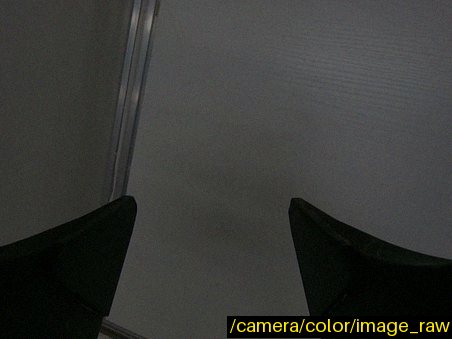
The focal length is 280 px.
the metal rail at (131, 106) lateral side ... left
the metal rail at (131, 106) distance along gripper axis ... 21.6 centimetres
